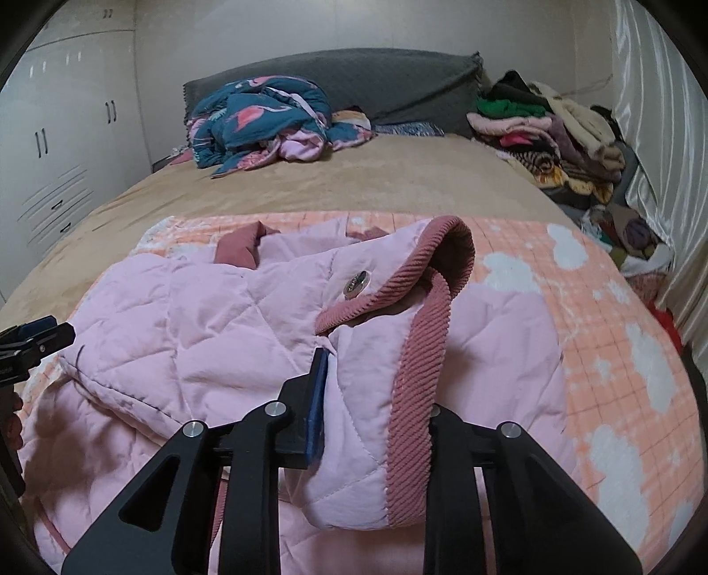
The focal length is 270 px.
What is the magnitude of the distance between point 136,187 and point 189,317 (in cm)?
144.7

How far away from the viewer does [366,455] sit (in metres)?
0.069

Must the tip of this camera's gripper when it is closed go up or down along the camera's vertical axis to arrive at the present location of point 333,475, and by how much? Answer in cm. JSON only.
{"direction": "down", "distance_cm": 2.0}

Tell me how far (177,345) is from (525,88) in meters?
1.953

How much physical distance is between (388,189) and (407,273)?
1.849ft

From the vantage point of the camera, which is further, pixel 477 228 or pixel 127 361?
pixel 477 228

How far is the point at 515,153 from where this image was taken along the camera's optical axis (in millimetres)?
1058

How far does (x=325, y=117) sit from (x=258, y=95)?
327mm

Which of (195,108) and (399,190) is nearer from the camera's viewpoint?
(399,190)

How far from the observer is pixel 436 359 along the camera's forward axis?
0.083 meters

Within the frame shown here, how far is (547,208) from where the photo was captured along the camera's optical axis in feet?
1.788

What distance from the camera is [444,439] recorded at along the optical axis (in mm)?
63

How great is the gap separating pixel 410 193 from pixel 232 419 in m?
0.576

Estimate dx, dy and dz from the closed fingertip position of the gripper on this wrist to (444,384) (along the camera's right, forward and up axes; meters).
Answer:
(0.058, 0.033, -0.025)

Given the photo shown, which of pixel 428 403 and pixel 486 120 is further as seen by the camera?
pixel 486 120

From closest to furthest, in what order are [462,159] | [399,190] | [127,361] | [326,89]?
[127,361]
[399,190]
[462,159]
[326,89]

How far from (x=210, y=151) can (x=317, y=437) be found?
4.672ft

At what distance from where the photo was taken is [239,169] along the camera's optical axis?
0.847m

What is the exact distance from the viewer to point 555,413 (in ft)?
0.453

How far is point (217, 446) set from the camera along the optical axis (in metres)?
0.060

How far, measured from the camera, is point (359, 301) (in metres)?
0.113

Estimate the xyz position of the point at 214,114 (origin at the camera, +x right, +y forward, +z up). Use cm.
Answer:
(-70.7, 103.3, 89.6)

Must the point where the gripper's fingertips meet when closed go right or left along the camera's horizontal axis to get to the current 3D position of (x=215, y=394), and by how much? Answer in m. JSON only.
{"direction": "left", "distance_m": 0.081}

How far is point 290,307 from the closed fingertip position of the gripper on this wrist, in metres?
0.065

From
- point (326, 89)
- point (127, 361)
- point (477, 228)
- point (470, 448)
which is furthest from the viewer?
point (326, 89)

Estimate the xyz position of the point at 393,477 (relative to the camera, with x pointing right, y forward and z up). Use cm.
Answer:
(1.1, 6.0, -5.1)

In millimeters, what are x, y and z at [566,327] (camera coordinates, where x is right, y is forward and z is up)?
(261, 254, -46)
